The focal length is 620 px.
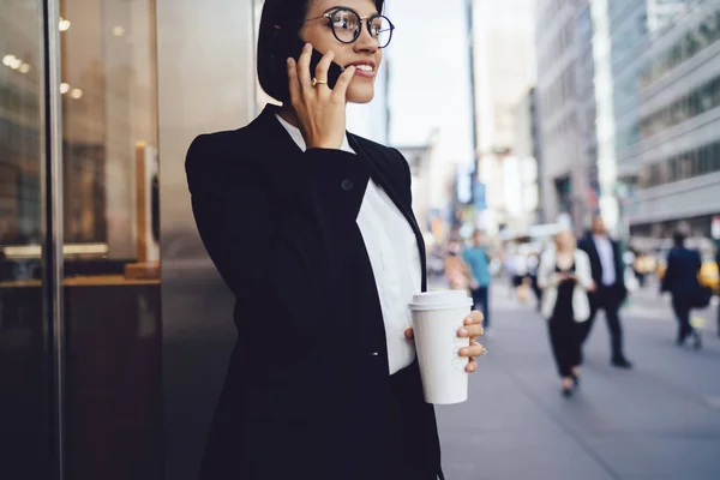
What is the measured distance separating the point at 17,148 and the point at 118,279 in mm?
799

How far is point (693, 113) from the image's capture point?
40.5 meters

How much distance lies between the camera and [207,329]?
2.61 metres

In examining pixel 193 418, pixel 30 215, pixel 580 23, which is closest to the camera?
pixel 193 418

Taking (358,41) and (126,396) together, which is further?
(126,396)

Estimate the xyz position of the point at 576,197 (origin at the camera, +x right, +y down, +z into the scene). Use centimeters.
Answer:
(2030, -399, 5819)

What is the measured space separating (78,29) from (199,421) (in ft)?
6.63

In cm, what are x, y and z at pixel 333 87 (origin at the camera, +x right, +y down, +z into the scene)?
(-6, -33, 133)

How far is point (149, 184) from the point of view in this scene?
10.6ft

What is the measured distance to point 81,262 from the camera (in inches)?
120

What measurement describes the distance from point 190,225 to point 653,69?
49485 millimetres

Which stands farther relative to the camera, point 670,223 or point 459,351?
point 670,223

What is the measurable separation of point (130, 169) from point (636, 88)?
166 ft

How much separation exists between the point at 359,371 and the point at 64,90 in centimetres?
248

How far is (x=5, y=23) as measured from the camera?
292 centimetres

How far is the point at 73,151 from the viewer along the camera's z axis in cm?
313

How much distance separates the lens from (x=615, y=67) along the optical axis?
167 ft

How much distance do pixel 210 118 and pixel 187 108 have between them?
10 cm

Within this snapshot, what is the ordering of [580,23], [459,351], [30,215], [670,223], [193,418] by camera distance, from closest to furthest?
[459,351], [193,418], [30,215], [670,223], [580,23]

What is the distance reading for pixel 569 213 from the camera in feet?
199

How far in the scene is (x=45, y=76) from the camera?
2.85 meters

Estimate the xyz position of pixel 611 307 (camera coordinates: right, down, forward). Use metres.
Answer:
(3.52, 0.95, 8.69)

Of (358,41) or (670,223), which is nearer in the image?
(358,41)
